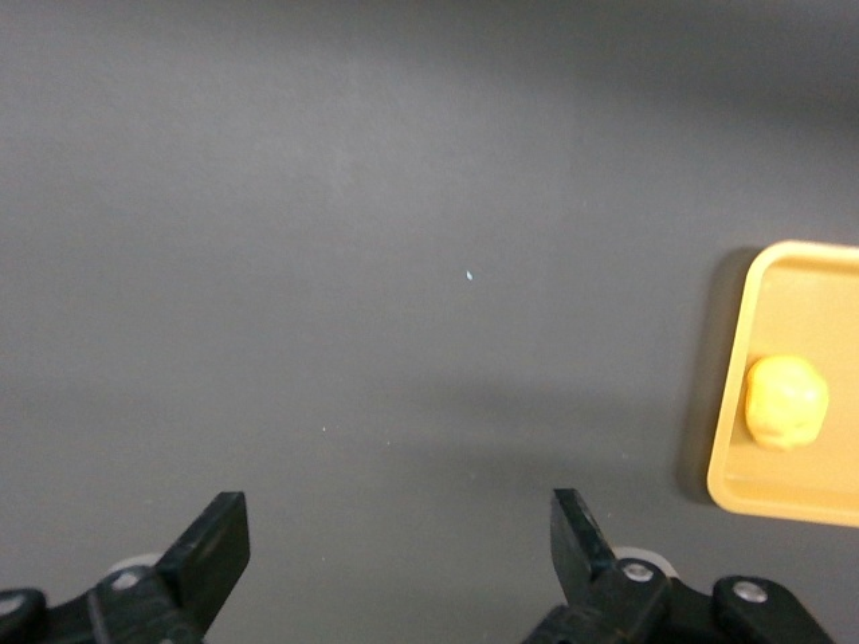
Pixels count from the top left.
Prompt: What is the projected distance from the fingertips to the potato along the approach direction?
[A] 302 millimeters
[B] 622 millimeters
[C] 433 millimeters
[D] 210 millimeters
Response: [A]

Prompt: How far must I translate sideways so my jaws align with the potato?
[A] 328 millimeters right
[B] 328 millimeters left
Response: [A]

